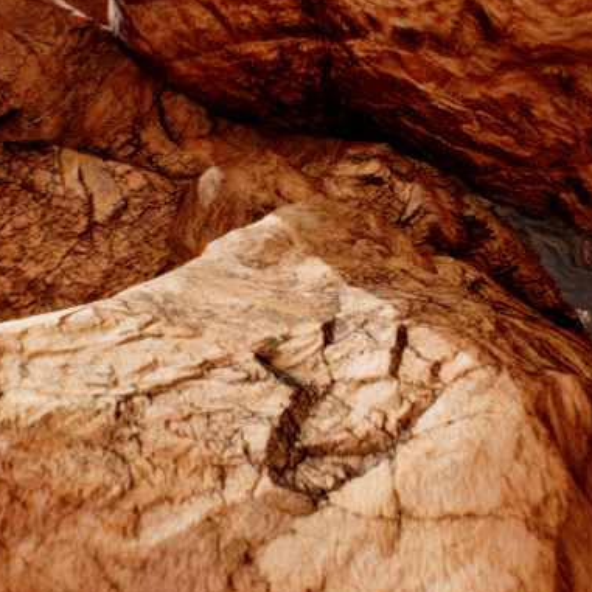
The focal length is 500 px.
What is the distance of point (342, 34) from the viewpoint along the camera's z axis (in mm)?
13041

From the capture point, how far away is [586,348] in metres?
9.61

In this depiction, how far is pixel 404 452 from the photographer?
5.48 metres

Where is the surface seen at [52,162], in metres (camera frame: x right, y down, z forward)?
(-7.29, -4.11, 15.80)

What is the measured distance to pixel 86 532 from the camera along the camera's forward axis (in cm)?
490

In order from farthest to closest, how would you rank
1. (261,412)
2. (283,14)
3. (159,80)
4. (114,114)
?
1. (159,80)
2. (114,114)
3. (283,14)
4. (261,412)

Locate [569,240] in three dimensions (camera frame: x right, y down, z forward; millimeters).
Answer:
(10289, -2100, 17507)

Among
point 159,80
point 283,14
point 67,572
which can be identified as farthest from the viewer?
point 159,80

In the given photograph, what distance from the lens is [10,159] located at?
51.5 feet

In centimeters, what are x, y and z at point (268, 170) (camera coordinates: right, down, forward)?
(-72, -357, 1398)

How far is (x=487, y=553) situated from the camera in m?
4.83

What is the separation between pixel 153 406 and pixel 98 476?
0.88m

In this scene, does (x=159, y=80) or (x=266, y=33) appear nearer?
(x=266, y=33)

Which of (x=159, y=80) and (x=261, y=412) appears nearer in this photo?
(x=261, y=412)

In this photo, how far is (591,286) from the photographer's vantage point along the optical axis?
19620 millimetres

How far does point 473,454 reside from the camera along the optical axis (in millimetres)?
5312

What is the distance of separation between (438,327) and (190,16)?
518 inches

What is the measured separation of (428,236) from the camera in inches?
544

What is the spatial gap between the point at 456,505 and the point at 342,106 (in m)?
14.8

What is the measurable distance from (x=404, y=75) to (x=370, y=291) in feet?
26.1

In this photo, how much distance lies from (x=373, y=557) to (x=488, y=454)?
160cm

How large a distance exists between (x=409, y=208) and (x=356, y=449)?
9798 mm

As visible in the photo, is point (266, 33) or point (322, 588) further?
point (266, 33)
